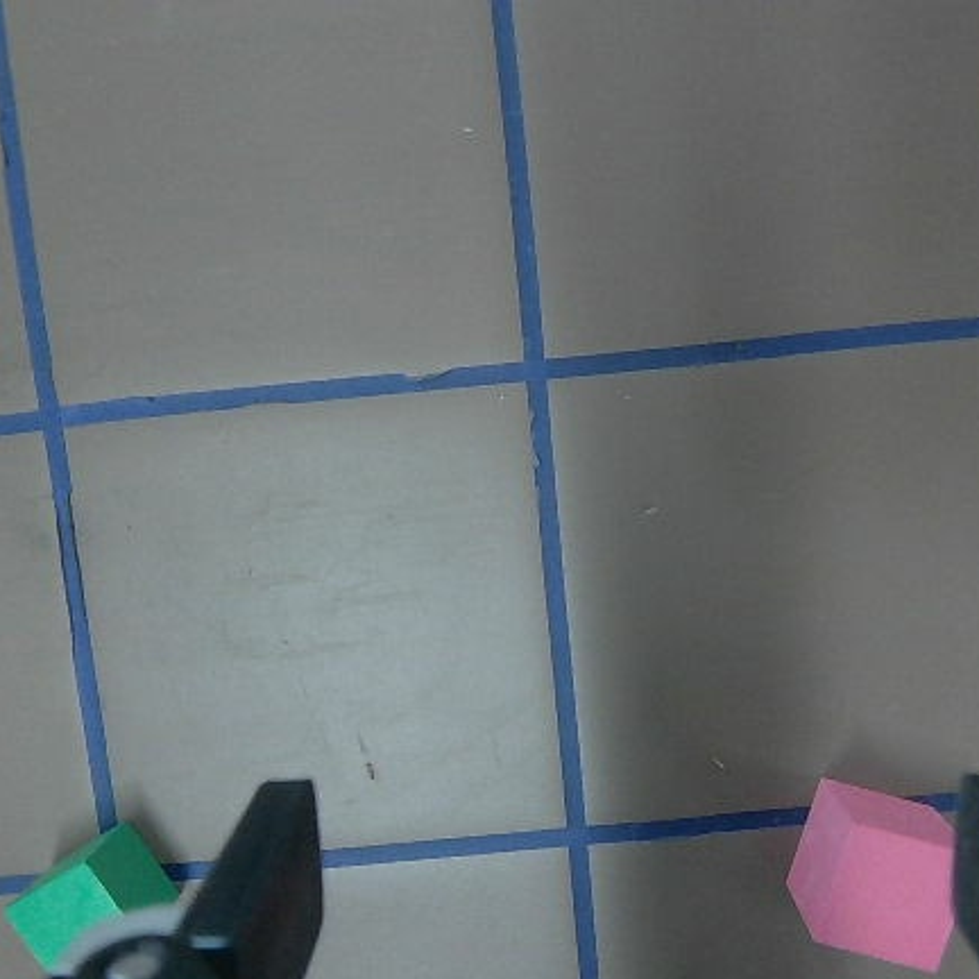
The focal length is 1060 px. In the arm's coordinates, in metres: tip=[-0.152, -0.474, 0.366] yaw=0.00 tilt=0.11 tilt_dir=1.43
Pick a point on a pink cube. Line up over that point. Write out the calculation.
Pink cube: at (875, 850)
Where the gripper would land: (590, 547)
Gap right in the picture ≈ 0.124 m
Gap up in the picture ≈ -0.130 m
Picture right, in the arm's axes = (cos(yaw), sin(yaw)) = (cos(0.00), sin(0.00)) = (1.000, 0.000)
Picture up, in the arm's axes = (-sin(yaw), cos(yaw)) = (0.000, 1.000)
Move = gap right · picture right + gap up · picture up = 0.124 · (1.000, 0.000) + (-0.130) · (0.000, 1.000) = (0.124, -0.130) m
Target = tip + move = (-0.152, -0.474) + (0.124, -0.130) = (-0.028, -0.604) m
Distance to move = √(0.124² + (-0.130)²) = 0.180 m
Lined up before the move (within 0.02 m)? 0.180 ≥ 0.02, so no
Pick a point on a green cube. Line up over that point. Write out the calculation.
Green cube: at (112, 878)
Where the gripper would land: (590, 547)
Gap right in the picture ≈ -0.229 m
Gap up in the picture ≈ -0.151 m
Picture right, in the arm's axes = (cos(yaw), sin(yaw)) = (cos(0.00), sin(0.00)) = (1.000, 0.000)
Picture up, in the arm's axes = (-sin(yaw), cos(yaw)) = (0.000, 1.000)
Move = gap right · picture right + gap up · picture up = -0.229 · (1.000, 0.000) + (-0.151) · (0.000, 1.000) = (-0.229, -0.151) m
Target = tip + move = (-0.152, -0.474) + (-0.229, -0.151) = (-0.381, -0.625) m
Distance to move = √((-0.229)² + (-0.151)²) = 0.274 m
Lined up before the move (within 0.02 m)? 0.274 ≥ 0.02, so no
